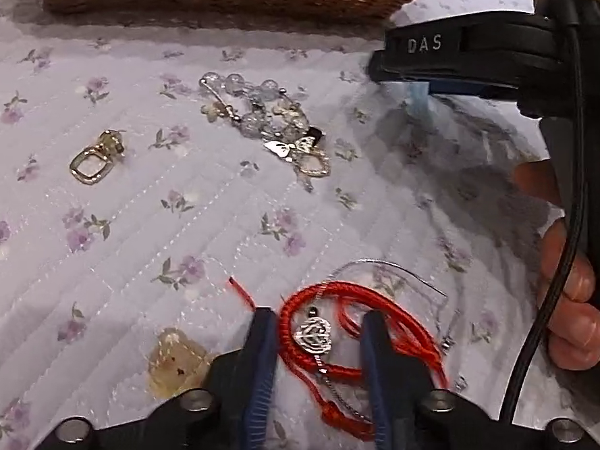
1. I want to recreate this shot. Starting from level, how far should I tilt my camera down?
Around 51 degrees.
